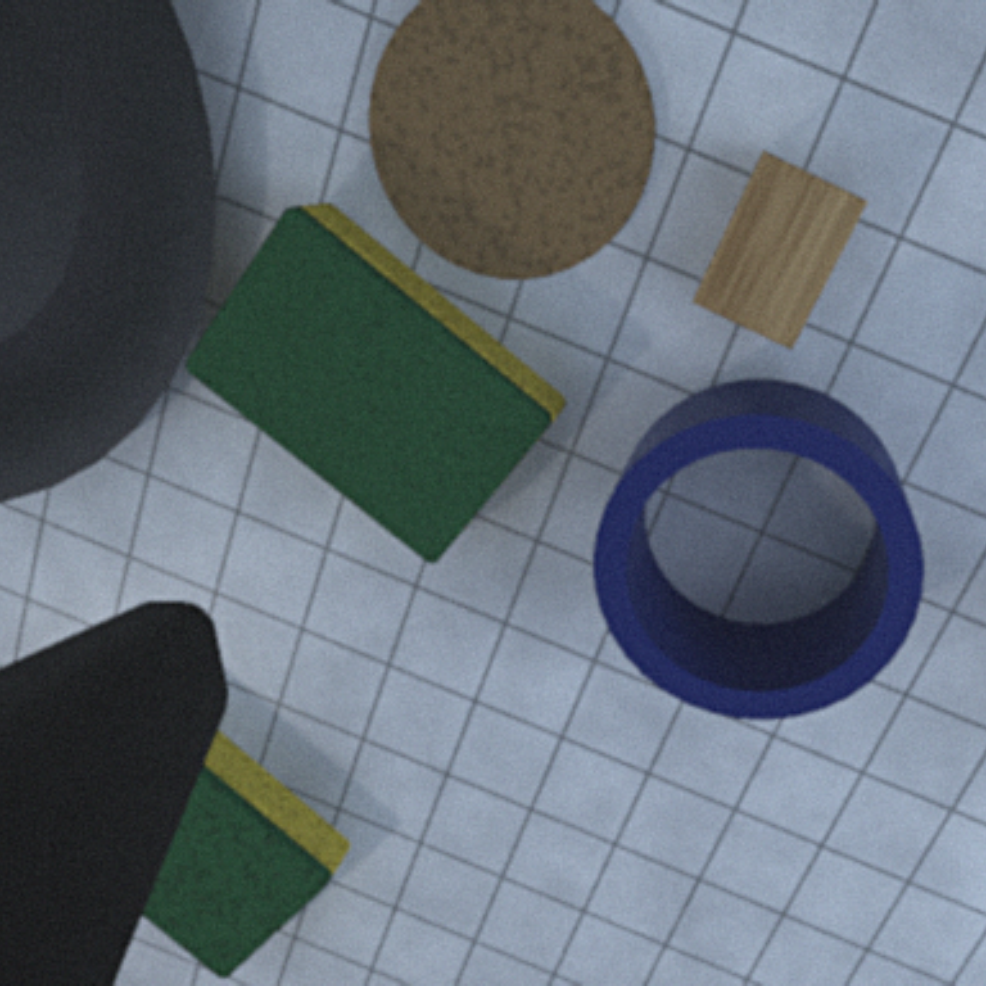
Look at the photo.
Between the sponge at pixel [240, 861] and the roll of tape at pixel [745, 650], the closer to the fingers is the roll of tape.
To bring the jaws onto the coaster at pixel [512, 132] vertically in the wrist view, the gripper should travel 9 millimetres up.
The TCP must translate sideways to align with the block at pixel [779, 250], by 39 millimetres to the right.
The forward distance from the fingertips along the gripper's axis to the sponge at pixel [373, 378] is 226 millimetres.
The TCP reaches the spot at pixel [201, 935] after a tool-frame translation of 170 millimetres to the left, 281 millimetres down and 208 millimetres forward.
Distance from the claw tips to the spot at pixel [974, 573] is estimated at 277 millimetres.
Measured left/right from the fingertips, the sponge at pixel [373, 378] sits 83 millimetres to the left.
